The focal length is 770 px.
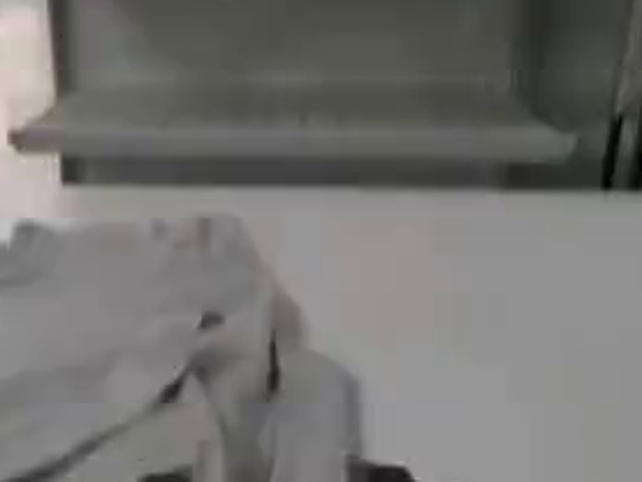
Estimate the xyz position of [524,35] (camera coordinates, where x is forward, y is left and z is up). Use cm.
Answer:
(153.8, -38.1, 38.2)

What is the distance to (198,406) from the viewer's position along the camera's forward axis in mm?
325

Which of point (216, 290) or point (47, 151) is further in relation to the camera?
point (47, 151)

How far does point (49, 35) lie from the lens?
152.6 centimetres

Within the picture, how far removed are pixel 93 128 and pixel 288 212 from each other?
0.687 m

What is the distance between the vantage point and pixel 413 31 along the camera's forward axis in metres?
1.548

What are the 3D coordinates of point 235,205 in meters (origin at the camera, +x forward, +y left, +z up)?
(0.676, 0.076, 0.030)

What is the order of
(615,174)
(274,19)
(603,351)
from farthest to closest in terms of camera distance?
(274,19) > (615,174) > (603,351)

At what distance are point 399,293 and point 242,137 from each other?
76.2 centimetres

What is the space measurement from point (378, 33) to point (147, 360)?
1281 mm

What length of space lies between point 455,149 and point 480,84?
1.280ft

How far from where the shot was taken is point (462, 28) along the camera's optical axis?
154.9cm

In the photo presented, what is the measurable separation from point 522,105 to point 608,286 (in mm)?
998

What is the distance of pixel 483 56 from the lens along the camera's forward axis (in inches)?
61.63

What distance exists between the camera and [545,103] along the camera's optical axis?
1439mm

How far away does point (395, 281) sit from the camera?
52.3 cm

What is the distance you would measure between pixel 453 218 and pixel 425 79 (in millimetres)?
985

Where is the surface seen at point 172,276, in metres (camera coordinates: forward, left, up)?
(0.494, 0.097, -0.024)

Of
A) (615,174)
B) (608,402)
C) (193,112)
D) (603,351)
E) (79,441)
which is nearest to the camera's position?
(79,441)

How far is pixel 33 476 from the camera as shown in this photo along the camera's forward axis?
285mm

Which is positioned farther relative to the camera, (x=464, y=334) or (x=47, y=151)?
(x=47, y=151)

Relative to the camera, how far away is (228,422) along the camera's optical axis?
0.324m
